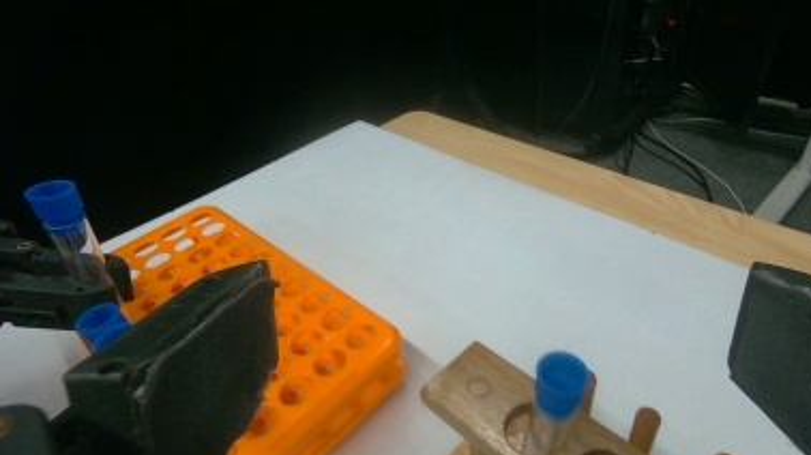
### If the blue cap seen at [563, 376] slid into the test tube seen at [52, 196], which way would the test tube get knocked from the camera's view, left or right?
Left

### Suppose the image is a map with north at the bottom. Is the blue cap seen at [563, 376] north of the test tube?
Yes

### To slide the blue cap seen at [563, 376] until it touches the test tube, which way, right or left, must the blue cap seen at [563, 376] be pushed as seen in the image?
Left

